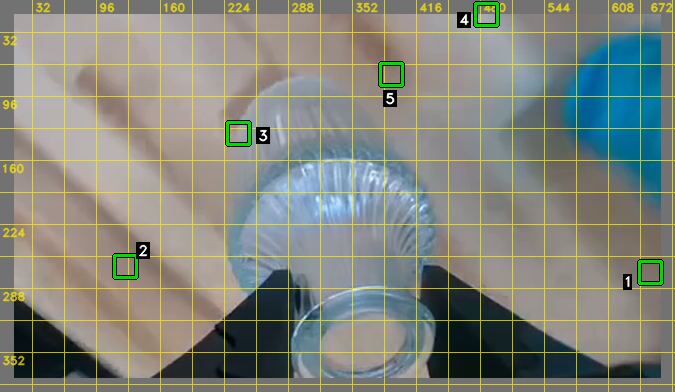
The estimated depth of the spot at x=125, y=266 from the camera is 27.2 cm.
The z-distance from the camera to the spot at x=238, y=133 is 23.7 cm.
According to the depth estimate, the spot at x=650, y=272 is 25.9 cm from the camera.
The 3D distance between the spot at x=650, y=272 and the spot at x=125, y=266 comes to 30.1 cm.
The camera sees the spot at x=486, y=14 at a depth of 21.6 cm.
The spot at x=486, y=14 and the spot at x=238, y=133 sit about 13.1 cm from each other.
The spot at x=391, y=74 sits 22.7 cm from the camera.
